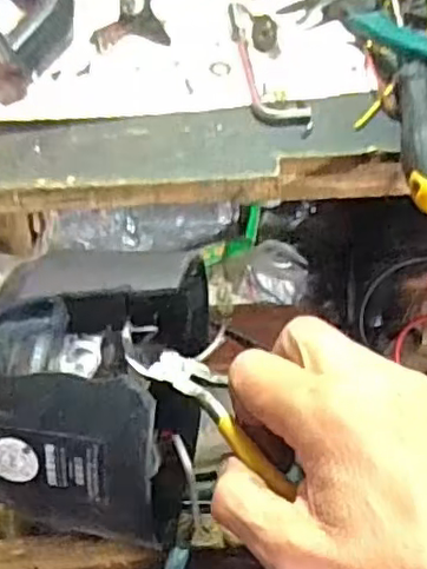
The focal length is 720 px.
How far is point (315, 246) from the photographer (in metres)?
0.560

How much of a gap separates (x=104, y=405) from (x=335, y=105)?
23.5 centimetres

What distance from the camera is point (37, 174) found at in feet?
1.295

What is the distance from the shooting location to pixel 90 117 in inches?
16.67

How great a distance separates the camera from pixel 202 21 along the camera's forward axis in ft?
1.543

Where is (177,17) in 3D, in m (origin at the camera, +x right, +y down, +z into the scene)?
(-0.022, -0.165, 0.473)

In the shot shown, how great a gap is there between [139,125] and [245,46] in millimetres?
89

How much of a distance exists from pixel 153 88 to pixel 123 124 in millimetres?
33

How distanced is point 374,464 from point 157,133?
0.796ft

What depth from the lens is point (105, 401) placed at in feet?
0.902

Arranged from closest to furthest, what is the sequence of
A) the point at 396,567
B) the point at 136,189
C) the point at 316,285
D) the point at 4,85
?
the point at 396,567
the point at 136,189
the point at 4,85
the point at 316,285

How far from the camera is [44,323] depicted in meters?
0.301

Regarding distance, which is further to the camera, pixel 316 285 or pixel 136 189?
pixel 316 285

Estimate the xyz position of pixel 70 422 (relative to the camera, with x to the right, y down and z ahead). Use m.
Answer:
(-0.055, 0.053, 0.278)

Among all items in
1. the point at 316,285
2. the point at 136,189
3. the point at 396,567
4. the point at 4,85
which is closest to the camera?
the point at 396,567

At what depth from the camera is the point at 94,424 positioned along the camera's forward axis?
0.276 metres

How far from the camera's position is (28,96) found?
0.434m

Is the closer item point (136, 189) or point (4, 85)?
point (136, 189)

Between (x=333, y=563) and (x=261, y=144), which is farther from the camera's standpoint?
(x=261, y=144)

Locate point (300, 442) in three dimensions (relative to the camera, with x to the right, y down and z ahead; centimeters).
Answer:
(3.1, 5.6, 24.9)

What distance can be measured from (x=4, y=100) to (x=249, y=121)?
0.456 feet

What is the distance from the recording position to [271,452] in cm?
27.9

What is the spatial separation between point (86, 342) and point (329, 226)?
30.0 centimetres
